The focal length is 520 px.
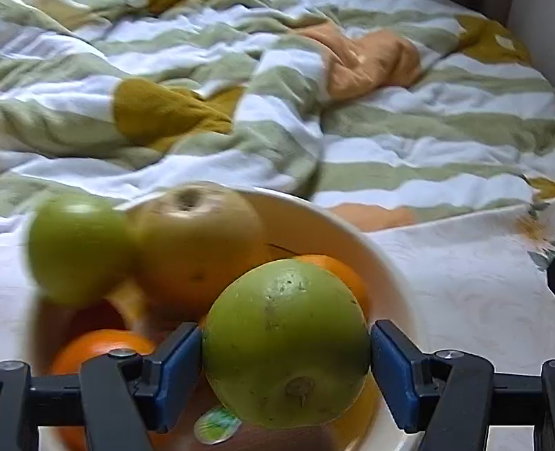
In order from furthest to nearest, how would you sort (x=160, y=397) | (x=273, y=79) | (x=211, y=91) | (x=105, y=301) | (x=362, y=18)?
1. (x=362, y=18)
2. (x=211, y=91)
3. (x=273, y=79)
4. (x=105, y=301)
5. (x=160, y=397)

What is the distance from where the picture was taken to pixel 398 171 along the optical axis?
2.145 feet

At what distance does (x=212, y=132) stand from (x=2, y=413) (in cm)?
52.6

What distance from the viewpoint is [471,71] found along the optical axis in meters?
0.85

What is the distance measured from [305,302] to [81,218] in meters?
0.13

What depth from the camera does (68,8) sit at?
817 millimetres

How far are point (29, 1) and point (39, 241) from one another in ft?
2.61

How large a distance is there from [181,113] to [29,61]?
0.29 m

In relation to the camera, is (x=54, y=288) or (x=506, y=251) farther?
(x=506, y=251)

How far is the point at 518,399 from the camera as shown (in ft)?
0.30

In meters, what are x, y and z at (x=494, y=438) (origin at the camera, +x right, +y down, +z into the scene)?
(0.113, 0.112, 0.237)

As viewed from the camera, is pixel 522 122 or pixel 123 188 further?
pixel 522 122

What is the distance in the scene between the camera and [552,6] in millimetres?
994

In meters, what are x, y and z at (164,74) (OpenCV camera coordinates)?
(-0.176, -0.232, 0.761)

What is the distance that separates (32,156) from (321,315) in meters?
0.58

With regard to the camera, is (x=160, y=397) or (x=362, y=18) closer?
(x=160, y=397)

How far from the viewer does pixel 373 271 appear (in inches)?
10.62

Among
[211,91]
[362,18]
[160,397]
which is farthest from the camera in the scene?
[362,18]

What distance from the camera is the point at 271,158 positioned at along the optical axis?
0.55 m

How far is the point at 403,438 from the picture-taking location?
8.04 inches

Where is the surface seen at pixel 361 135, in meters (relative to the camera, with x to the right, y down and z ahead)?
(0.119, -0.127, 0.720)

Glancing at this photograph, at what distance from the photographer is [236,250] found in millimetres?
241
